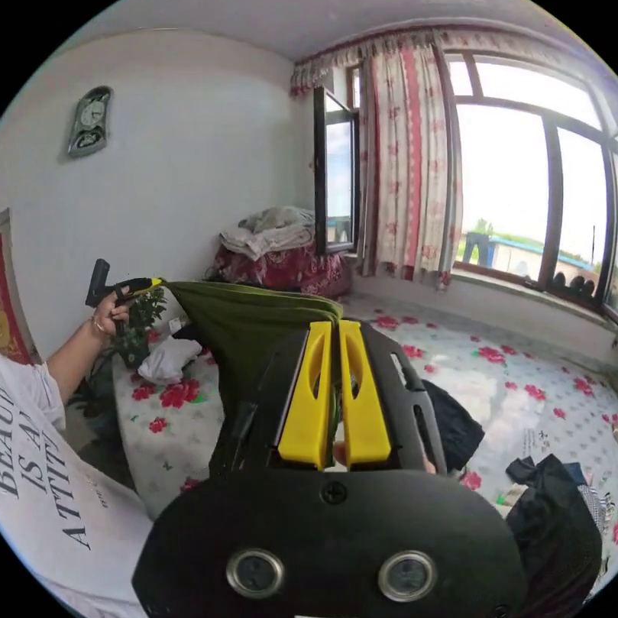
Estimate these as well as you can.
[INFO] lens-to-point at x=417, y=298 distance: 6.4 ft
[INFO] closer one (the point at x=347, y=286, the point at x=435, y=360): the point at x=435, y=360
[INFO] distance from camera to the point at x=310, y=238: 6.3 ft
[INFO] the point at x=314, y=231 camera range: 6.4 ft
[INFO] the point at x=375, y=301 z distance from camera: 7.0 ft
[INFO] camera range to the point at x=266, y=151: 6.0 ft
